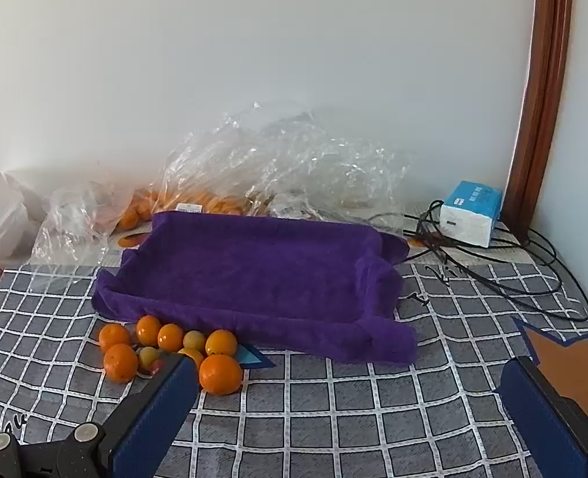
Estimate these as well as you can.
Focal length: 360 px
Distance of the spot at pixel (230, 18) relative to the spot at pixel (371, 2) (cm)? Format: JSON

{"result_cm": 24}

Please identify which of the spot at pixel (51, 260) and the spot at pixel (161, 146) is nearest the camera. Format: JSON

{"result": "spot at pixel (51, 260)"}

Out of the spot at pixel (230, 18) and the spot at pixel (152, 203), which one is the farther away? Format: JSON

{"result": "spot at pixel (152, 203)"}

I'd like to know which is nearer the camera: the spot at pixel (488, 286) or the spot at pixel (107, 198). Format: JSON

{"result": "spot at pixel (488, 286)"}

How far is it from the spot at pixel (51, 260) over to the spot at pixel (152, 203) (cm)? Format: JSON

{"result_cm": 22}

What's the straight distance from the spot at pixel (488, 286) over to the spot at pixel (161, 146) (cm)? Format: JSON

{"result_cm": 62}

